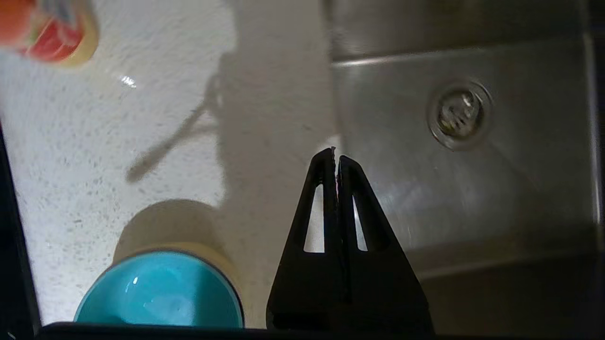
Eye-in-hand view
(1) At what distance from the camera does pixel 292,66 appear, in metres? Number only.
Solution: 0.274
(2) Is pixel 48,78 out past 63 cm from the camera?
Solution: no
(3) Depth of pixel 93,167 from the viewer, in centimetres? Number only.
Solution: 26.2
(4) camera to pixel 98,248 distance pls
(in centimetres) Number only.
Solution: 26.7
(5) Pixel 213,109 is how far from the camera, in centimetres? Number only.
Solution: 27.0
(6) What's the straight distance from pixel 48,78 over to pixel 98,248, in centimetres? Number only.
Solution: 14.9
